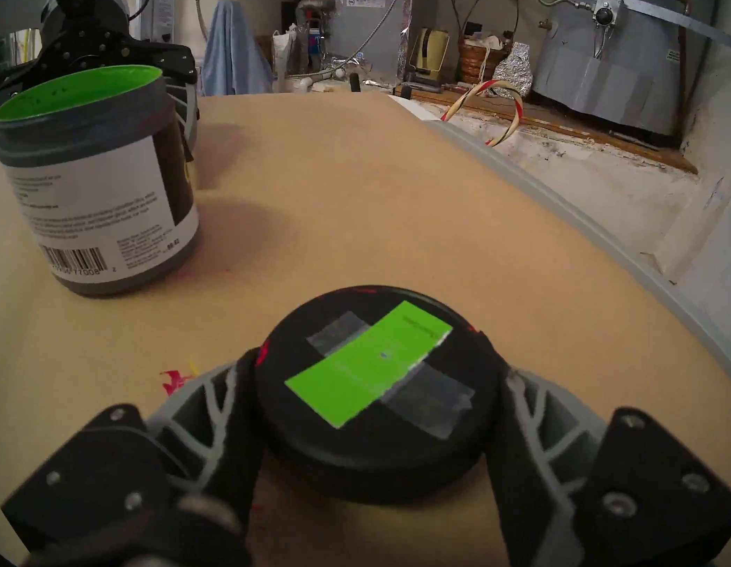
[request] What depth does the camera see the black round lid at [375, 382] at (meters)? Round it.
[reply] 0.09 m.
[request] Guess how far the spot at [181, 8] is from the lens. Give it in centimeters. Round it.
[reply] 108 cm.
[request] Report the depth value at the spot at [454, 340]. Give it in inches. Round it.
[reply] 4 in.
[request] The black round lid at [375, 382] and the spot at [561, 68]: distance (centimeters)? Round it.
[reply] 143 cm.
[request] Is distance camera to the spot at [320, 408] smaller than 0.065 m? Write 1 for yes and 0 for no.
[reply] 0
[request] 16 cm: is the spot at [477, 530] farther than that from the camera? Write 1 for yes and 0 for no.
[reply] 0
